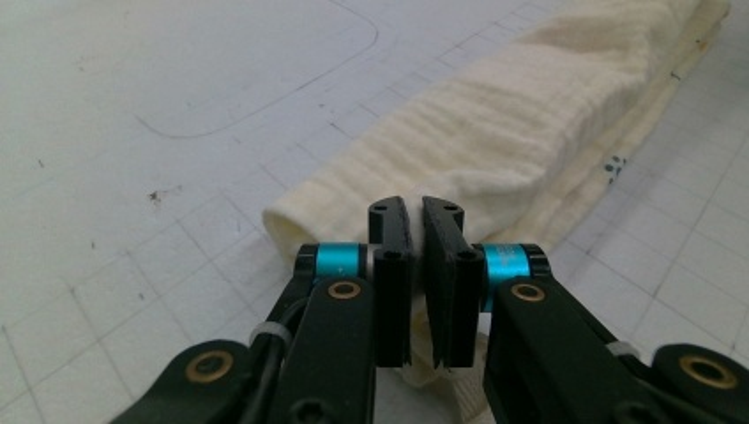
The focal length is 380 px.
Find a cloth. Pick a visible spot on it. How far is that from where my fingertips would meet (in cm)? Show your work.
Where the fingertips would meet: pixel (407, 237), depth ≈ 11.4 cm
Cloth: pixel (513, 142), depth ≈ 11.6 cm
Ahead = object depth - fingertip depth = 11.6 - 11.4 = 0.2 cm
Right of the fingertips ≈ 3.2 cm
Down from the fingertips ≈ -2.9 cm
Straight-line distance = √(ahead² + right² + down²) = √(0.2² + 3.2² + (-2.9)²) = 4.3 cm
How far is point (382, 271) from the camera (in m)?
0.077
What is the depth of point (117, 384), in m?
0.110
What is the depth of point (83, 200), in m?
0.151
